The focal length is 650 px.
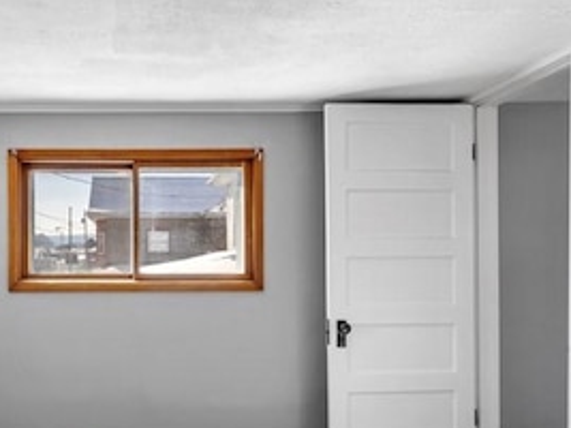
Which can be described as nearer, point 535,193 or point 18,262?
point 18,262

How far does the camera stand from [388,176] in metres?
4.07

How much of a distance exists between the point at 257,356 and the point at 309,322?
1.27 feet

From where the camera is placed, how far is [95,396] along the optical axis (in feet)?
12.5

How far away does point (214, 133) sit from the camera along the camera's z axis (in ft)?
13.5

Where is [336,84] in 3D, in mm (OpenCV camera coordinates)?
(241, -685, 3709)

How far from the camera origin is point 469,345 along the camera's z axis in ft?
13.5

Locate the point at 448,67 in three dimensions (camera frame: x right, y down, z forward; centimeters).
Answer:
(75, -70, 351)

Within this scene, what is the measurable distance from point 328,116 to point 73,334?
202 cm

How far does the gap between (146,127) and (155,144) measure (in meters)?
0.12

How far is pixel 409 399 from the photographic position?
4037 mm

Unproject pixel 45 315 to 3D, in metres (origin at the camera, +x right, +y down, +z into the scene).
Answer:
(-1.48, 0.63, 3.79)

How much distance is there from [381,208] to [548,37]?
1.27 m

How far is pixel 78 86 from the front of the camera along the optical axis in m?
3.40

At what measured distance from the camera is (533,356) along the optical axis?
14.6 feet

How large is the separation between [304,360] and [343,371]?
1.01 feet

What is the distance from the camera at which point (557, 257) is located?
14.7 feet

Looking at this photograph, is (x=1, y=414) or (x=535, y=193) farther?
(x=535, y=193)

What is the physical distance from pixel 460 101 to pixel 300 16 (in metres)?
1.91

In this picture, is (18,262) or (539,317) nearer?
(18,262)

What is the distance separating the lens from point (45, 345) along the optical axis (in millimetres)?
3771
